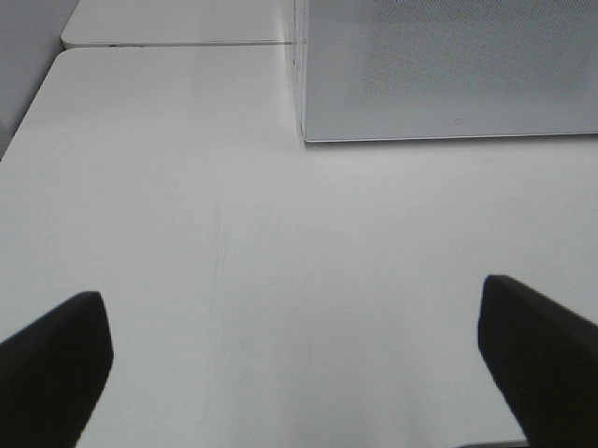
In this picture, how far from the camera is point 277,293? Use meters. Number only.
0.420
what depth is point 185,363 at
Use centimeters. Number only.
37.6
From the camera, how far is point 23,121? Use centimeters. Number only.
57.8
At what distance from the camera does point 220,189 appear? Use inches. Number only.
19.9
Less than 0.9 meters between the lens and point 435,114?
Yep
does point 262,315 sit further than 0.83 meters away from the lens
Nope
